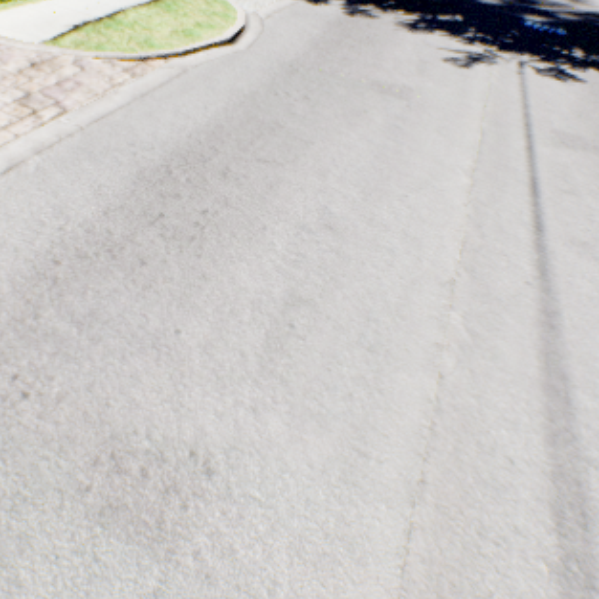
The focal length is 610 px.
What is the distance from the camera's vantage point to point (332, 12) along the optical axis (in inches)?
518

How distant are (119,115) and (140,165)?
1.25 m

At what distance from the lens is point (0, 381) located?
3.87 m

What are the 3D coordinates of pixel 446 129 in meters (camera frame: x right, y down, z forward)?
(2.09, -2.51, 8.92)

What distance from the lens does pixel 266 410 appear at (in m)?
4.25

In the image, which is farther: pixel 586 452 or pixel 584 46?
pixel 584 46

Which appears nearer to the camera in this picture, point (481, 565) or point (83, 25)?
point (481, 565)

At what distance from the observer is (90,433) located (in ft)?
12.4

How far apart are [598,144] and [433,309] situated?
5.84 m

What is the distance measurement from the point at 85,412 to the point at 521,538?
2703 millimetres

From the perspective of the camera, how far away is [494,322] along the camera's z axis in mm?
5581

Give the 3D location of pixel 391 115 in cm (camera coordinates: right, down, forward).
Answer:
(131, -273, 891)

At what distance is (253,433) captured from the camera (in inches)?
161

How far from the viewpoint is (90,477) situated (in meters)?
3.57

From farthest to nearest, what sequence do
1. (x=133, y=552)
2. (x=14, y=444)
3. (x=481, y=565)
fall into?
1. (x=481, y=565)
2. (x=14, y=444)
3. (x=133, y=552)

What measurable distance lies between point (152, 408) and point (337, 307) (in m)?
1.87

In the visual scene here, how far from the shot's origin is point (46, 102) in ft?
22.7

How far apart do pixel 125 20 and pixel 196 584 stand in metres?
9.36

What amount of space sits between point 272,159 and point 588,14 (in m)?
16.3

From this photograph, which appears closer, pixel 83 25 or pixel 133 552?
pixel 133 552

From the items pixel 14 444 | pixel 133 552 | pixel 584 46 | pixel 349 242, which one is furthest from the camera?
pixel 584 46

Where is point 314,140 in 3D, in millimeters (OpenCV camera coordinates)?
(172, -2059, 7694)

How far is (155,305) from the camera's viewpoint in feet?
15.5
